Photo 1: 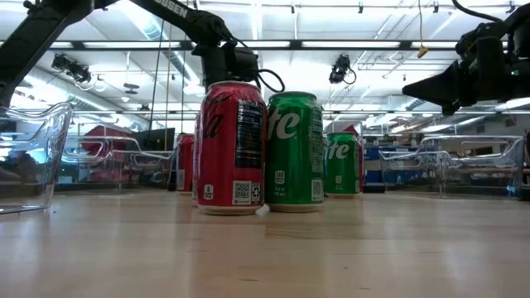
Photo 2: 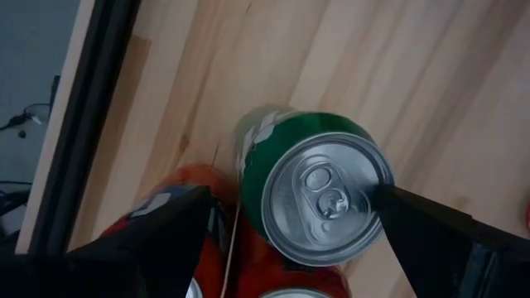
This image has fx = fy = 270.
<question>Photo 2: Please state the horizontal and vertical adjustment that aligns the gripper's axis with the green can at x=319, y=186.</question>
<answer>0.9 centimeters to the right, 1.0 centimeters up</answer>
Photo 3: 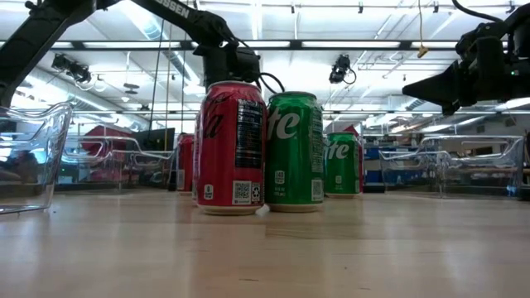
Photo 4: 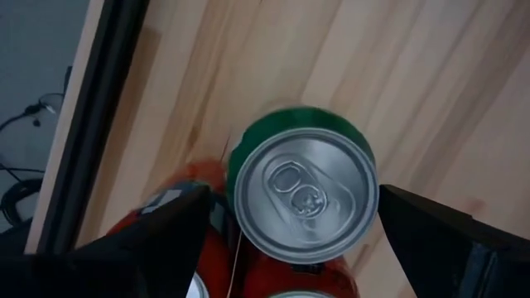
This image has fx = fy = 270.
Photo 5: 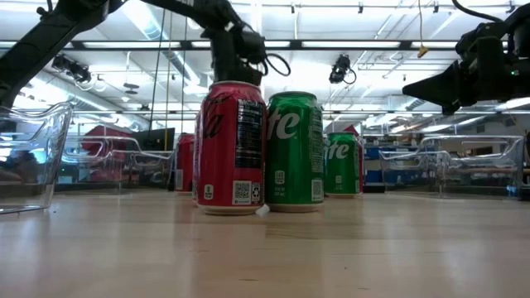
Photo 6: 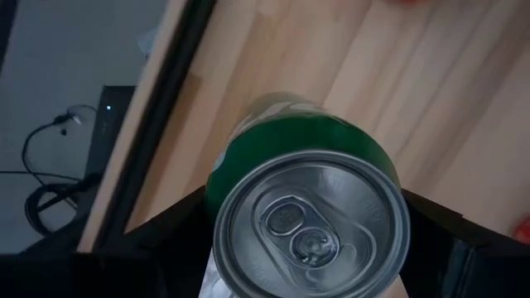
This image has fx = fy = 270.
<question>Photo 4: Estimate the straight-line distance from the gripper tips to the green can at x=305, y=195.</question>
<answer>1.1 centimeters</answer>
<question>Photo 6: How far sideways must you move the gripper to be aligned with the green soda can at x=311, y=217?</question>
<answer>0.3 centimeters to the right</answer>
